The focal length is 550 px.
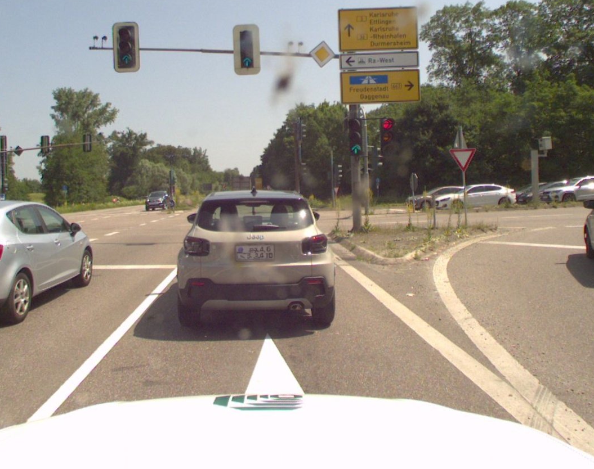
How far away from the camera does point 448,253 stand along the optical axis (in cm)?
1272

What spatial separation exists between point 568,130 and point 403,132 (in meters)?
14.9

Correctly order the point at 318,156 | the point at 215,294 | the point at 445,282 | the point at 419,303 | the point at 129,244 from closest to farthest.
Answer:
the point at 215,294 < the point at 419,303 < the point at 445,282 < the point at 129,244 < the point at 318,156

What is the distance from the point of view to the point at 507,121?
56066mm

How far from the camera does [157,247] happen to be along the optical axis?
1505 cm

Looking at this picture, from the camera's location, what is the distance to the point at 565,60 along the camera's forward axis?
60.4m

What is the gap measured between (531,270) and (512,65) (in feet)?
238

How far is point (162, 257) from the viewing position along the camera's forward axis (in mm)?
12637

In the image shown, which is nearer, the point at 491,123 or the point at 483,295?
the point at 483,295

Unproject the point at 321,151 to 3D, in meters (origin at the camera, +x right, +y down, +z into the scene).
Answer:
(2.72, -10.21, 66.86)

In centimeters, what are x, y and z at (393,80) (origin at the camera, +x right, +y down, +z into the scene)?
(287, -465, 1654)

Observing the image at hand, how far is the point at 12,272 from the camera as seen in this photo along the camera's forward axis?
6.02 m

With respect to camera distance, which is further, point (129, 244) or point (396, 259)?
point (129, 244)

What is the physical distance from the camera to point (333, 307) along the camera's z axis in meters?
5.82

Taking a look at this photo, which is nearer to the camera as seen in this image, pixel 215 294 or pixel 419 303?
pixel 215 294

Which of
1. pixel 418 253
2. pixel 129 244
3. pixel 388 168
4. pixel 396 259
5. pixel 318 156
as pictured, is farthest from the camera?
pixel 318 156

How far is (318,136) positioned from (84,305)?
6502cm

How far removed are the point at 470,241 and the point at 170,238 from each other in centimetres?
910

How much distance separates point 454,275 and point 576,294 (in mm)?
1962

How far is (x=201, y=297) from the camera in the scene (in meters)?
5.67

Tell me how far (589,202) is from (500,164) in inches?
1744

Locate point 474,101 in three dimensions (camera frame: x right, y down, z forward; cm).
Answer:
(1839, -1397, 5834)

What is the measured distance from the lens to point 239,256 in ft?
18.7
